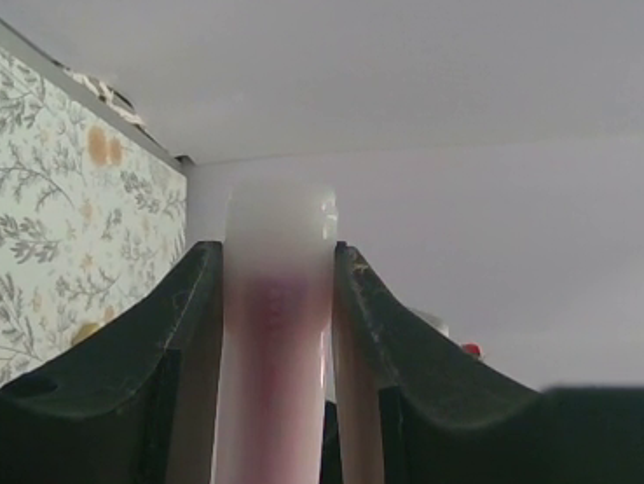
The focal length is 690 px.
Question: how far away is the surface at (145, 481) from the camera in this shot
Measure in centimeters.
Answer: Around 6.6cm.

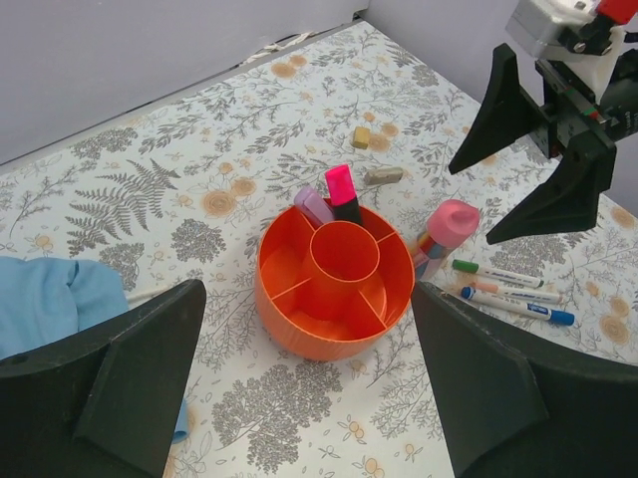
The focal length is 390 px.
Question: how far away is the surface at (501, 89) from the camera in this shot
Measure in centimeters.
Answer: Around 32.4cm.

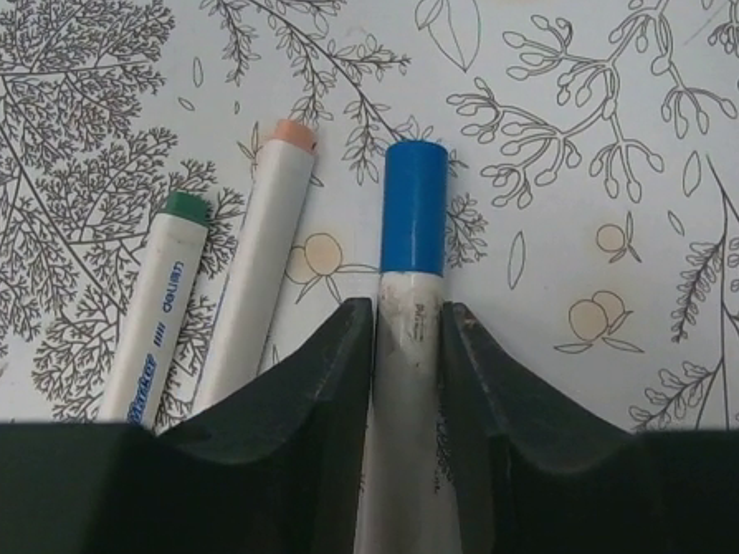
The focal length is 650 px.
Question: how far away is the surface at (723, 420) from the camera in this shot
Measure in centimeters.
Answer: Around 14.0cm.

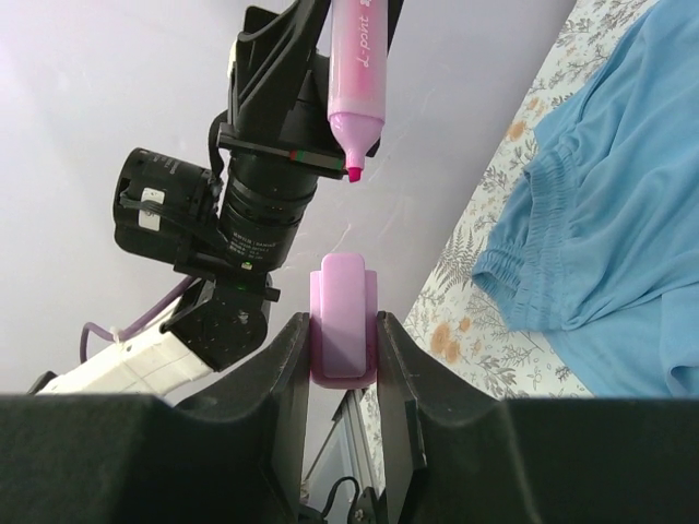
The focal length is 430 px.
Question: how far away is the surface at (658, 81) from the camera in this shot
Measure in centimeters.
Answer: Around 35.5cm.

